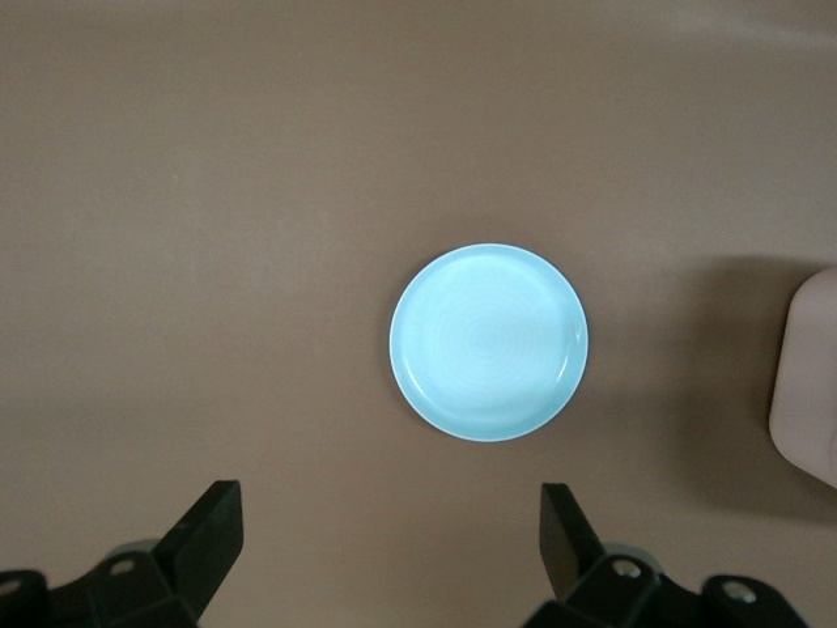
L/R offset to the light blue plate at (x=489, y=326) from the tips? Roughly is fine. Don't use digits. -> Right by seventy-four millimetres
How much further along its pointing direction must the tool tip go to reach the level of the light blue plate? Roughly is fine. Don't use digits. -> Three hundred twenty-eight millimetres
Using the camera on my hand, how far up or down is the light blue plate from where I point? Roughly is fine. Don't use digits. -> Up by twenty-seven millimetres
